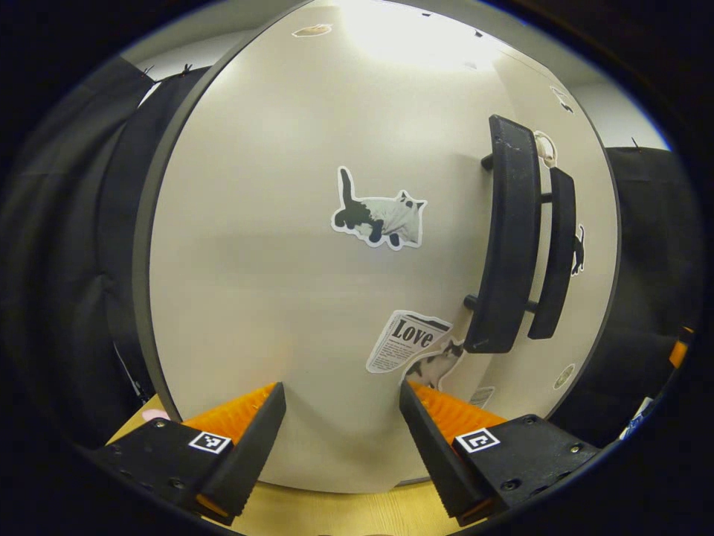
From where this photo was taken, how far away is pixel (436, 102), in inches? It's 4.7 in away.
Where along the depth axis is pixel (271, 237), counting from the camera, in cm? I'd estimate 12.0 cm.
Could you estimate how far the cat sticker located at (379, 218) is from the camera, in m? About 0.124 m from the camera.
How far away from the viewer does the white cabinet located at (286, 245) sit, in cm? Close to 12.1 cm.
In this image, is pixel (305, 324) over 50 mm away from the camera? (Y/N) Y
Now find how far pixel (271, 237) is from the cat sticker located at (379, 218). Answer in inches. It's about 2.3 in.
